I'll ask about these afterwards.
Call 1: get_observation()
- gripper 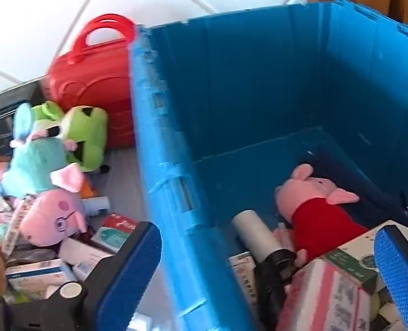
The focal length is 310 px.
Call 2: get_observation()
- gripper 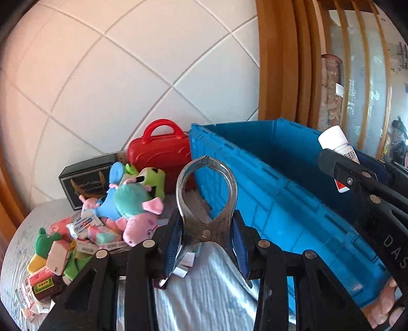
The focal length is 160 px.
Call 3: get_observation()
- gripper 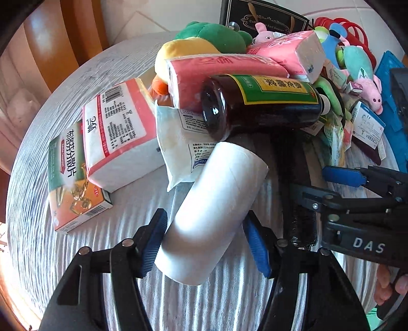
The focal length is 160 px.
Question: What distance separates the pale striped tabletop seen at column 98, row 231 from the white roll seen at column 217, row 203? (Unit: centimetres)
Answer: 12.4 cm

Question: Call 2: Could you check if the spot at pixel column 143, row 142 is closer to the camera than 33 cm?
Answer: no

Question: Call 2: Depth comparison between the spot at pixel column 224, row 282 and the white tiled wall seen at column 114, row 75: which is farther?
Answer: the white tiled wall seen at column 114, row 75

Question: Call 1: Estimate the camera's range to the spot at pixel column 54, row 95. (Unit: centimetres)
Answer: 57.9 cm

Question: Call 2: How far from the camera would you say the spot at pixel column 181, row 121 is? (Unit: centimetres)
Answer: 68.9 cm

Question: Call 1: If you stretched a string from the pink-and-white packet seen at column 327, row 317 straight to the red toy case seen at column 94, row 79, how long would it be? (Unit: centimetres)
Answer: 55.1 cm

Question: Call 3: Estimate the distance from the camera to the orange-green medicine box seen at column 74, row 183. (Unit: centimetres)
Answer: 12.0 cm

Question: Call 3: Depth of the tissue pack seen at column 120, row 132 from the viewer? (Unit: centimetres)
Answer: 11.3 cm

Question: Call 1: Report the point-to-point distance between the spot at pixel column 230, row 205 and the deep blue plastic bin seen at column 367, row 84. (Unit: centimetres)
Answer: 32.3 cm

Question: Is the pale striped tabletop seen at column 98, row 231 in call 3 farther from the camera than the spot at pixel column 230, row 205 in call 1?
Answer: no

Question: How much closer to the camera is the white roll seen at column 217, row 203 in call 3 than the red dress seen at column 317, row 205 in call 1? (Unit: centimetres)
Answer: 32.7 cm

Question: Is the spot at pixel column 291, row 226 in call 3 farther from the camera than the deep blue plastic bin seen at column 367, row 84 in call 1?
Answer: no

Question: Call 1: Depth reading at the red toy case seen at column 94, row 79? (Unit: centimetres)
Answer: 56.9 cm

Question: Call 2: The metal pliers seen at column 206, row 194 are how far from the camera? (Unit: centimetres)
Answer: 43.9 cm

